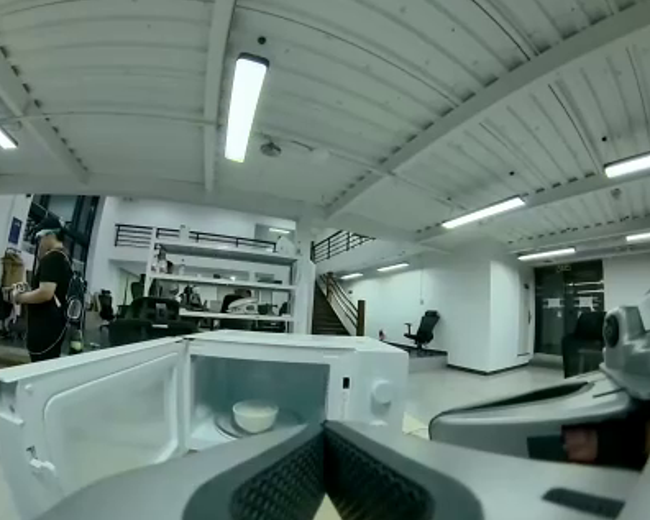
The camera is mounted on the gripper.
The surface at <137, 141> further away than the surface at <141, 197>?
A. Yes
B. No
Answer:
B
The surface at <319, 123> further away than the surface at <219, 86>?
A. Yes
B. No
Answer:
A
The surface at <151, 176> further away than the surface at <455, 323>?
A. Yes
B. No
Answer:
B
What's the length of the vector from the surface at <319, 123> to the surface at <151, 176>?
A. 8.3 ft
B. 17.2 ft
Answer:
A
